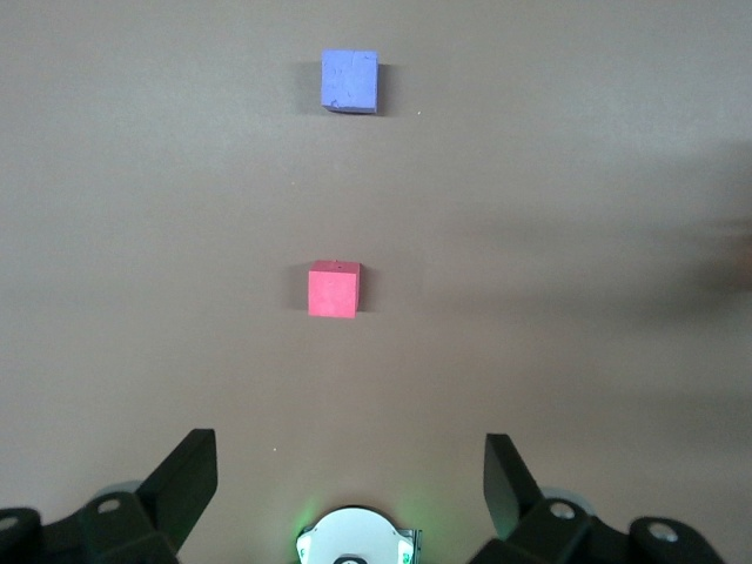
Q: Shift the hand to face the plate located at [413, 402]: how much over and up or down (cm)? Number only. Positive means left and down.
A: no plate visible
Q: Estimate how far from the lens the pinkish-red cube is. I need it in cm. Number only.
A: 57.2
